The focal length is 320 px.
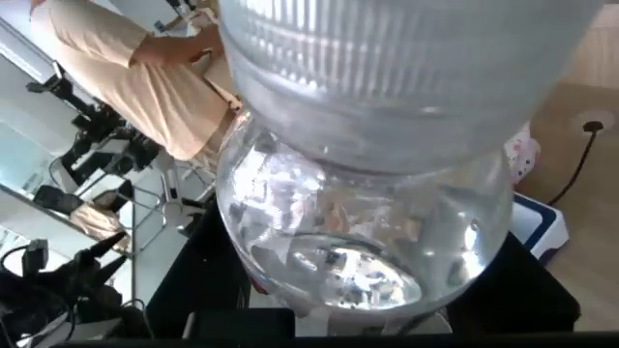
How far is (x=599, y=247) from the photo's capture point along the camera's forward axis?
40.0cm

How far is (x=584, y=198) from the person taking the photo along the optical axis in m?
0.44

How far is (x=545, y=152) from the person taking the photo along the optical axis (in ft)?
1.71

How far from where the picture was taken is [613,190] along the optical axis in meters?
0.43

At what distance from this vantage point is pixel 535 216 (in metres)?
0.42

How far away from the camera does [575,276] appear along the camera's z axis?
39.5cm

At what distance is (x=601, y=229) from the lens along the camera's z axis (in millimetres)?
410

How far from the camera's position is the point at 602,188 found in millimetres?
437

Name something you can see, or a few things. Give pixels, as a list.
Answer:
- bottle [367,193]
